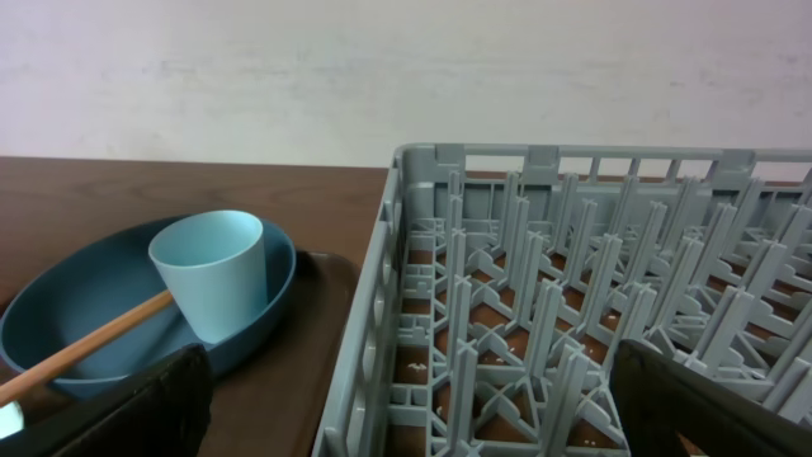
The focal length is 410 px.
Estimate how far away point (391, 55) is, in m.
0.540
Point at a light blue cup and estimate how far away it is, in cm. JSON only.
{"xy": [207, 251], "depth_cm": 31.9}
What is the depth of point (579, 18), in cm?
49.6
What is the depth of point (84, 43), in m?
0.580
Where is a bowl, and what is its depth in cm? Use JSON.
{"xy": [97, 284], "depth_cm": 34.4}
